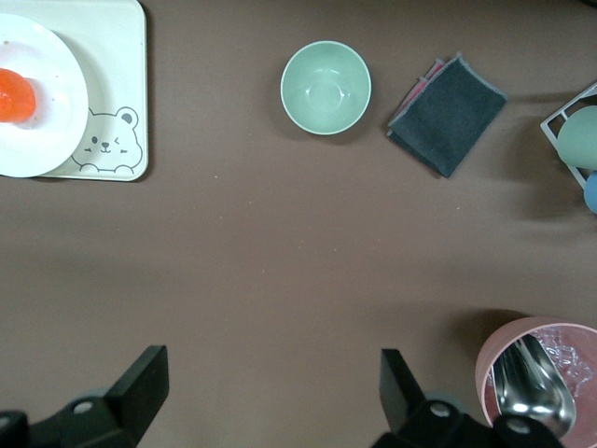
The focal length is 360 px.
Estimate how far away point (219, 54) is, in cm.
52.9
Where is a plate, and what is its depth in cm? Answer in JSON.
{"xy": [35, 145], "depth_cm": 56.1}
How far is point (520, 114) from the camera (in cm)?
52.0
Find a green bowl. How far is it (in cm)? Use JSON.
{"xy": [326, 79], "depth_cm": 51.4}
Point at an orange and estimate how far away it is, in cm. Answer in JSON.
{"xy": [17, 97], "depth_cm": 51.3}
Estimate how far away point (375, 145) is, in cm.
53.7
